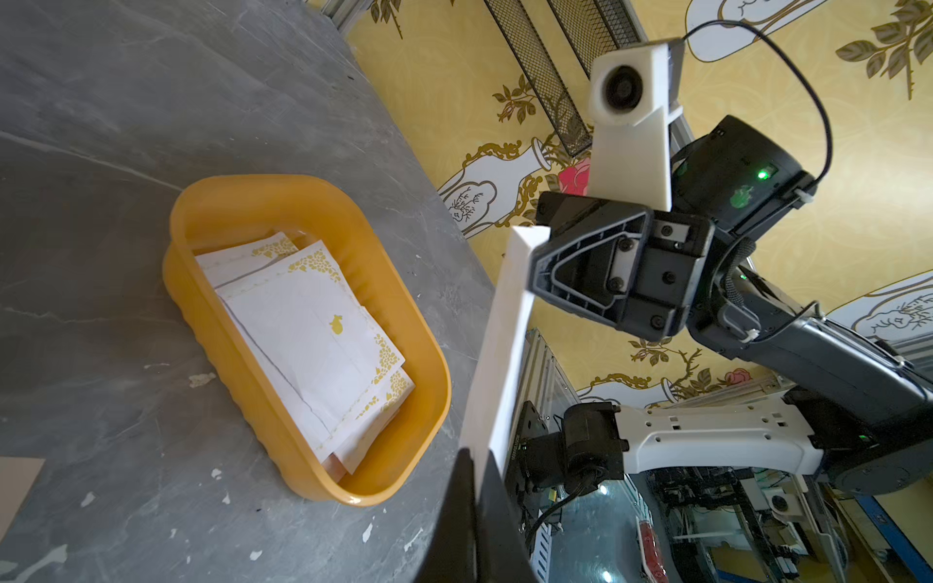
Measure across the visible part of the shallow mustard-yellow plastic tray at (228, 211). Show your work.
Actual size ~ 23.9 cm
Opposite edges: (220, 176), (403, 482)
Size in the image = sqrt((403 - 220)**2 + (482 - 176)**2) = 357 px
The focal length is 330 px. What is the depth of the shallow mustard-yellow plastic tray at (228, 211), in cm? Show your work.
Distance from the camera = focal length * actual size / size in the image = 330 * 23.9 / 357 = 22.1 cm
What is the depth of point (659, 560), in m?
0.66
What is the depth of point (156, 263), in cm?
22.8
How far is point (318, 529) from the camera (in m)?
0.24
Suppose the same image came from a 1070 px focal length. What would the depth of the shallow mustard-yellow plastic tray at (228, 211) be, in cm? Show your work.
Distance from the camera = focal length * actual size / size in the image = 1070 * 23.9 / 357 = 71.6 cm
